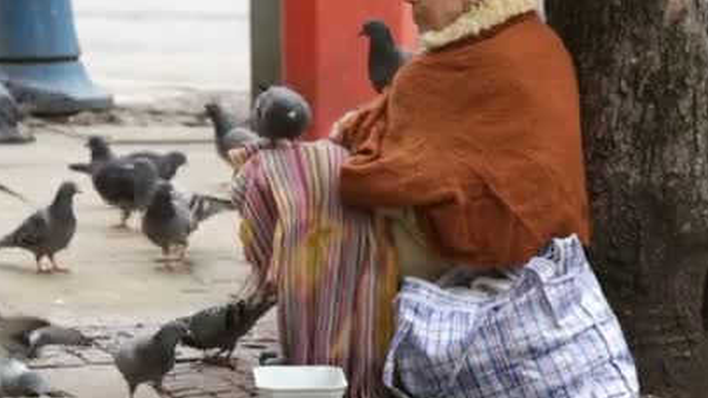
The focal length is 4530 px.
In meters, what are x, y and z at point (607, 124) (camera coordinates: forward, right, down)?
(13.44, 0.75, -0.22)

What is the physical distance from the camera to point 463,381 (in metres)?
12.8

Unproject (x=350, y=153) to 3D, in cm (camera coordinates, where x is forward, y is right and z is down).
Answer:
(1347, -1, -13)

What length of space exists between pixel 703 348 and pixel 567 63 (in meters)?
0.98

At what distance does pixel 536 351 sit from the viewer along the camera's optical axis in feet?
41.7

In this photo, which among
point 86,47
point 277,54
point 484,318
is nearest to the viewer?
point 484,318

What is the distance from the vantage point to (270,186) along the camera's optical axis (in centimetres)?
1344

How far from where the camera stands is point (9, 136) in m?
23.0

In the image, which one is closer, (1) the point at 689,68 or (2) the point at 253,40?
(1) the point at 689,68

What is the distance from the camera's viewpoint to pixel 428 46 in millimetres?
13204

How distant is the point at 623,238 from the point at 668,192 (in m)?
0.22

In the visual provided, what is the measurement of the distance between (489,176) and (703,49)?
930 mm

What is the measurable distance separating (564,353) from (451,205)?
1.73 feet

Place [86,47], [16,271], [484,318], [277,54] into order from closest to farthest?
[484,318], [16,271], [277,54], [86,47]

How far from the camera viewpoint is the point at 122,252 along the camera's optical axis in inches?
712

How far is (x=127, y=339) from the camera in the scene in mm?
14642

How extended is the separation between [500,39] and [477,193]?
486mm

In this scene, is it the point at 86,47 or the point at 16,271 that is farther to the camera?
the point at 86,47

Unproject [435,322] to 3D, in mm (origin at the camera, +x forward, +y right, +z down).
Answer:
(12860, 232, 351)

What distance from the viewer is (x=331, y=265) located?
1324 cm

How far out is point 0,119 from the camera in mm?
22942

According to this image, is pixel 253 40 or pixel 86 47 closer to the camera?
pixel 253 40

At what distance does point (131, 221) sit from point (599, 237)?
6.10 meters
